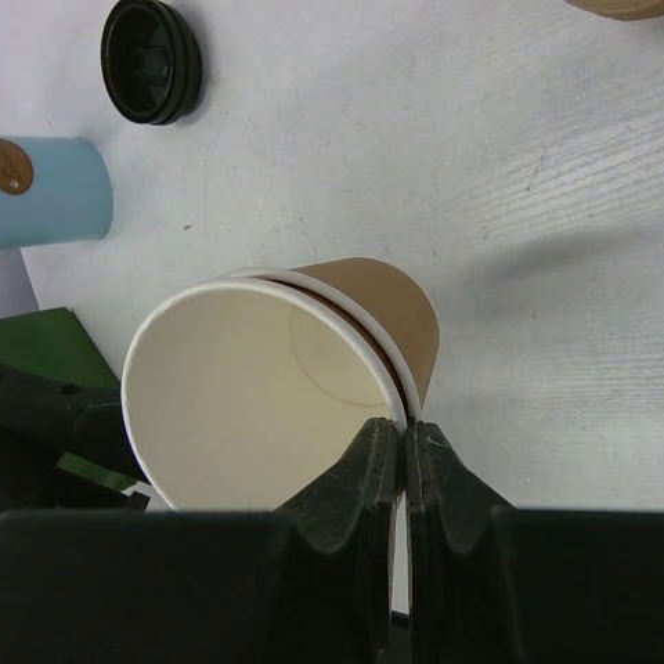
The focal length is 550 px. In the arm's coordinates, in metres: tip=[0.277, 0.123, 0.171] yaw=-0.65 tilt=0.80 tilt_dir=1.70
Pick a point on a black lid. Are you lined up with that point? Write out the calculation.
Black lid: at (151, 58)
Where the gripper would land if it went straight down: (594, 280)
Offset right in the picture ≈ -0.355 m
Offset up in the picture ≈ 0.130 m
Picture right, in the arm's axes = (cos(yaw), sin(yaw)) = (cos(-0.65), sin(-0.65)) = (0.796, -0.605)
Picture up, in the arm's axes = (-sin(yaw), cos(yaw)) = (0.605, 0.796)
Move = offset right × picture right + offset up × picture up = -0.355 × (0.796, -0.605) + 0.130 × (0.605, 0.796) = (-0.204, 0.318) m
New position = tip + move = (0.277, 0.123) + (-0.204, 0.318) = (0.073, 0.441) m
Length of the move = √((-0.204)² + 0.318²) = 0.378 m
Lined up (within 0.02 m)? 0.378 ≥ 0.02, so no
